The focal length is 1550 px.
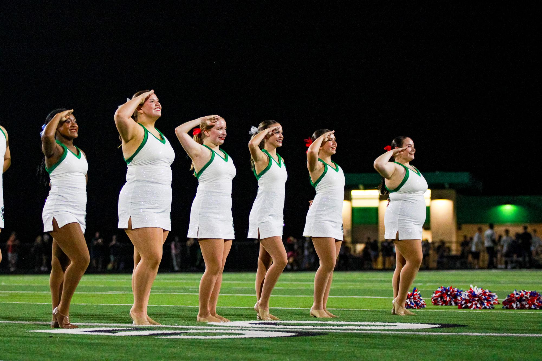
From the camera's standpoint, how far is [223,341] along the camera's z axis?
9.93 meters

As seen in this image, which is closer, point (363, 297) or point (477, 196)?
point (363, 297)

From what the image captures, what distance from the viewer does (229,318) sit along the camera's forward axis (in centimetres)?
1477

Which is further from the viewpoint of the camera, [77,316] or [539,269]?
[539,269]

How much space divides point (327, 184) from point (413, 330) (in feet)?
13.9

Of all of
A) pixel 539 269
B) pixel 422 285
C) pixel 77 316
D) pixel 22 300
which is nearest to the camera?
pixel 77 316

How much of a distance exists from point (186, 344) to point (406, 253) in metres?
6.47

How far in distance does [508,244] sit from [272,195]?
140 feet

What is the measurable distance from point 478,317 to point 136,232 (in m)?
4.31

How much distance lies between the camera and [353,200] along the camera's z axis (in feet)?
229

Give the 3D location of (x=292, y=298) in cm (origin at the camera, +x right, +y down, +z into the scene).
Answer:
(31, 171, 2250)

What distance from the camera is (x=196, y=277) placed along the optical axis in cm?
4275

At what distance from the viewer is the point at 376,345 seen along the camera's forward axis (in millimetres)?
9656

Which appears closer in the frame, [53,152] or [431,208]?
[53,152]

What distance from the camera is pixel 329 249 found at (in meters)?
15.1

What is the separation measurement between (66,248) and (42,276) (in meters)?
35.3

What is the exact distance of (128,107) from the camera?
12156 mm

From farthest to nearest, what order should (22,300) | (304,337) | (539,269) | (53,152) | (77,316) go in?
(539,269) > (22,300) > (77,316) > (53,152) > (304,337)

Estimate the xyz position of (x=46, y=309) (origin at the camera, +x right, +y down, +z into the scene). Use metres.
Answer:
(-2.46, 1.42, 17.05)

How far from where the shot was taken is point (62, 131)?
1279 centimetres

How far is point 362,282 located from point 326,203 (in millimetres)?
18563

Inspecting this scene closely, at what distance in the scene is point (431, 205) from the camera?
227 ft

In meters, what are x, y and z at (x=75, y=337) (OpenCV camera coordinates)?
(-1.30, 1.05, 10.35)
